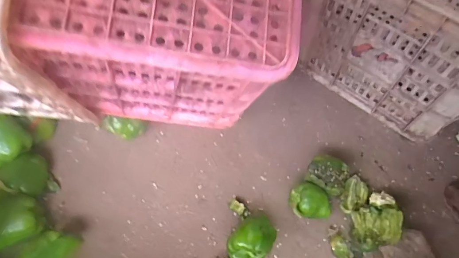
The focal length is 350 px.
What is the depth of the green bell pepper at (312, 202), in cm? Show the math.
Endpoints: (289, 202), (330, 202)
True size: about 7.4 cm
Size in pixels = 330 - 289 = 41 px
Distance = focal length * true size / size in pixels = 350 * 7.4 / 41 = 63.2 cm
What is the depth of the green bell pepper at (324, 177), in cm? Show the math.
Endpoints: (309, 163), (345, 181)
True size: about 7.5 cm
Size in pixels = sqrt((345 - 309)^2 + (181 - 163)^2) = 40 px
Distance = focal length * true size / size in pixels = 350 * 7.5 / 40 = 65.6 cm
